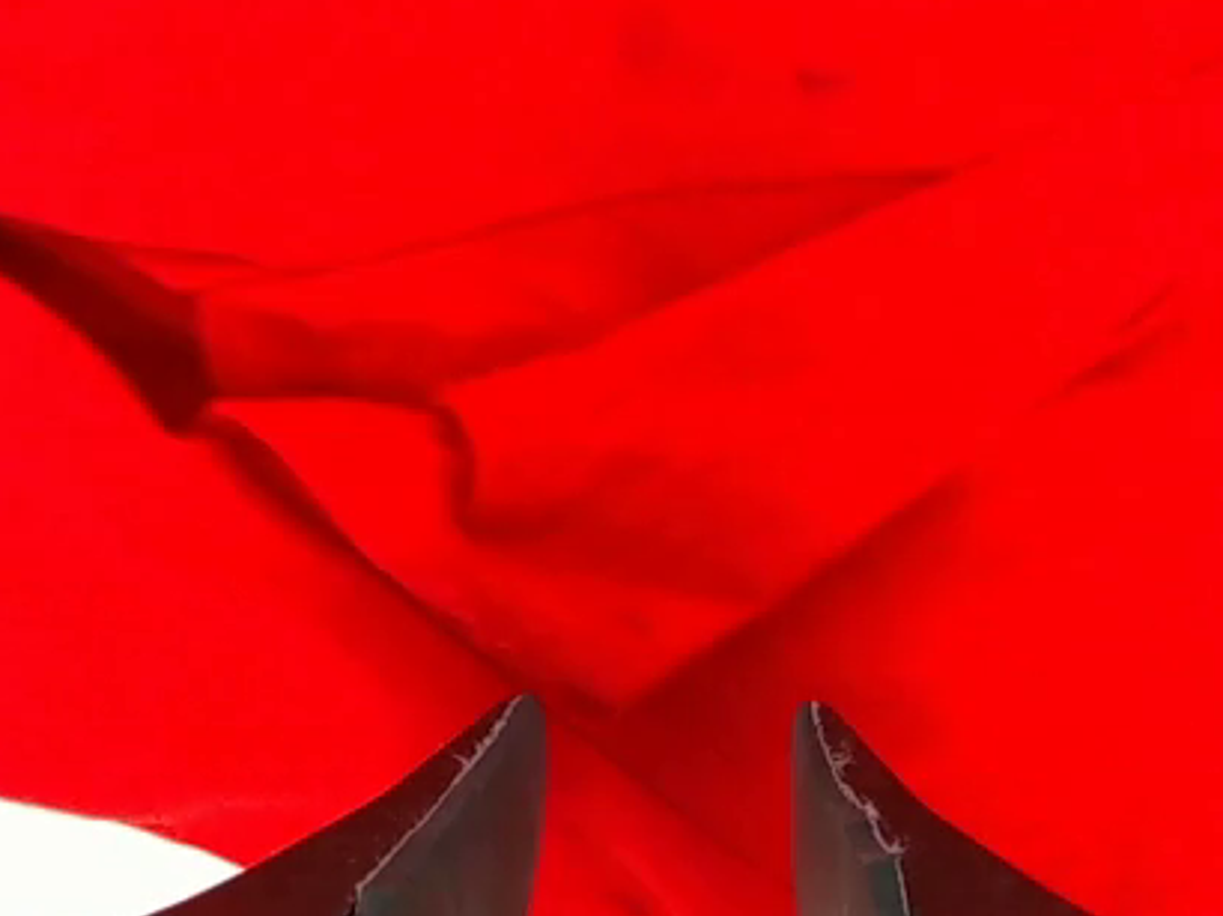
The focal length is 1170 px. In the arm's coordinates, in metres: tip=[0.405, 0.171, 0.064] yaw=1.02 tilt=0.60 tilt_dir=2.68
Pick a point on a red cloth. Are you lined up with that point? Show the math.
Red cloth: at (1060, 320)
Where the gripper would land if lowered straight down: (684, 656)
Gap right in the picture ≈ 0.053 m
Gap up in the picture ≈ 0.050 m
Picture right, in the arm's axes = (cos(yaw), sin(yaw)) = (cos(1.02), sin(1.02)) = (0.523, 0.852)
Picture up, in the arm's axes = (-sin(yaw), cos(yaw)) = (-0.852, 0.523)
Move = gap right · picture right + gap up · picture up = 0.053 · (0.523, 0.852) + 0.050 · (-0.852, 0.523) = (-0.015, 0.071) m
Target = tip + move = (0.405, 0.171) + (-0.015, 0.071) = (0.390, 0.242) m
Distance to move = √((-0.015)² + 0.071²) = 0.073 m
Lined up (within 0.02 m)? 0.073 ≥ 0.02, so no
